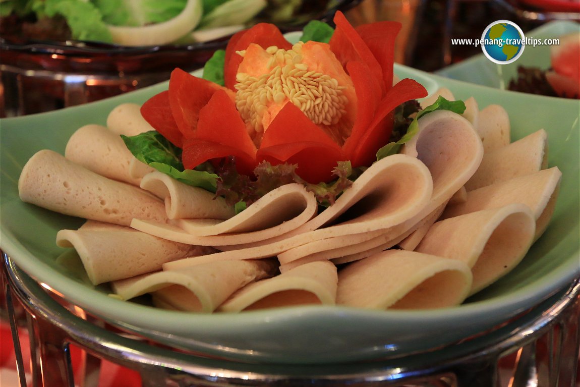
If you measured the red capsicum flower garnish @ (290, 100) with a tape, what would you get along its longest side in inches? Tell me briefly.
Around 4.7 inches long.

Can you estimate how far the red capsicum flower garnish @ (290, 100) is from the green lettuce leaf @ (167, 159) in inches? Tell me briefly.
Somewhere around 2.6 inches.

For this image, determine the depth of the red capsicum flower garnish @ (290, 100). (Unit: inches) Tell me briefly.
14.5 inches or so.

